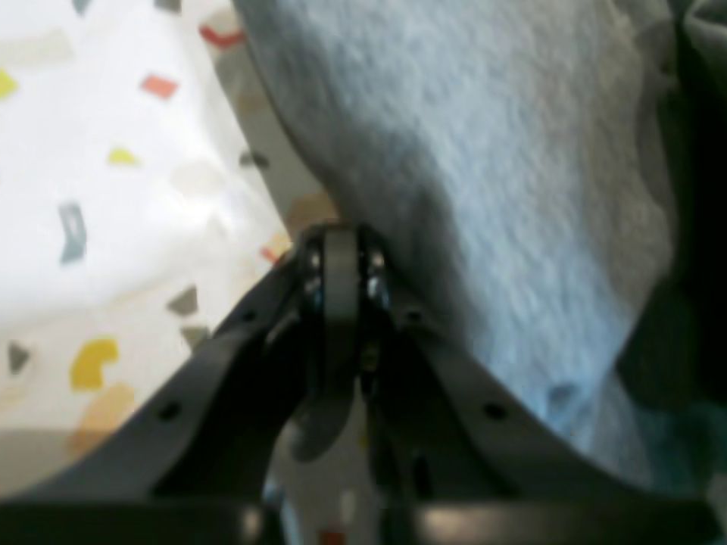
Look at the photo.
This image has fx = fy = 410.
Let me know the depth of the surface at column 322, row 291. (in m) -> 0.091 m
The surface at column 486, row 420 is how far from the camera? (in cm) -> 6.4 cm
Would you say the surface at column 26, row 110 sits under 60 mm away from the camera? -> No
